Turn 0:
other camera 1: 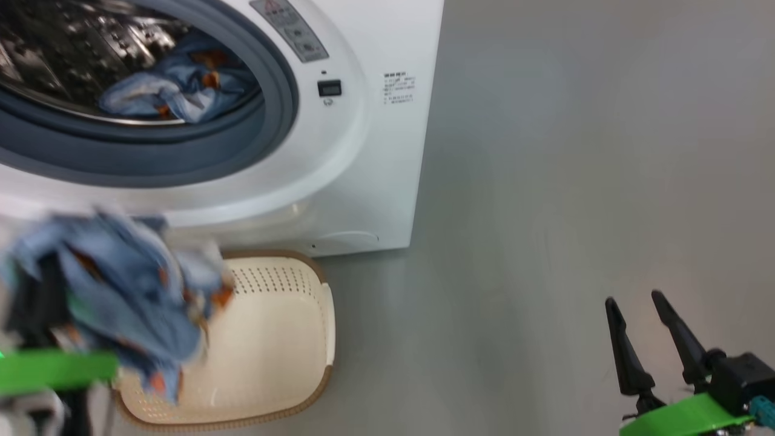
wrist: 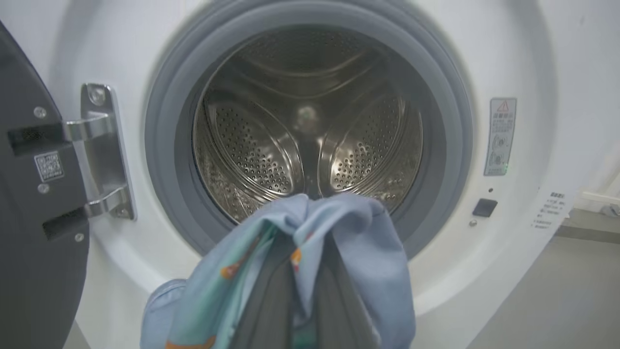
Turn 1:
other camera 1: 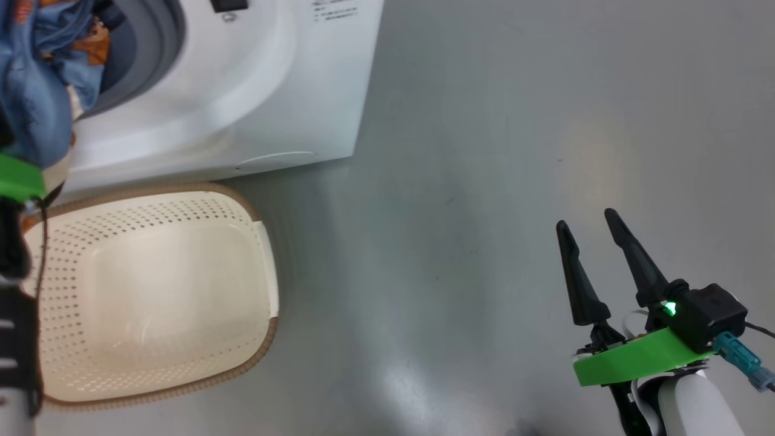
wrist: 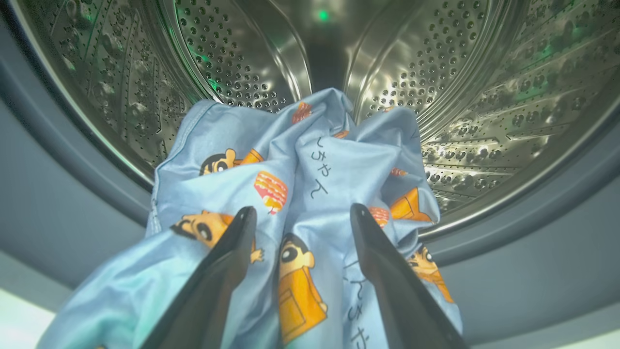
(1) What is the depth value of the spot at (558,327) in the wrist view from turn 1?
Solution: 9.2cm, roughly.
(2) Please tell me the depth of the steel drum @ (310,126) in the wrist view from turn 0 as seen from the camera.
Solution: It's about 49.7cm away.
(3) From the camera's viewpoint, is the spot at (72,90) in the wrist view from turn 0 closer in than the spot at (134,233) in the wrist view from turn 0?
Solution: Yes
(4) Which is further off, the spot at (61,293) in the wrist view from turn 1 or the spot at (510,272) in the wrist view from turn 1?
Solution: The spot at (510,272) in the wrist view from turn 1 is more distant.
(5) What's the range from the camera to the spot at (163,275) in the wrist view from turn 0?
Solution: Close to 27.5cm.
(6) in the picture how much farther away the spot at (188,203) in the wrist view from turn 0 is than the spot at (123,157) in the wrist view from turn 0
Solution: About 3.7cm.
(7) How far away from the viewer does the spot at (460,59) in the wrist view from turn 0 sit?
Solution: Depth: 19.1cm.
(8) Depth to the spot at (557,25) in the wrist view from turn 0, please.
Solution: 16.9cm or so.
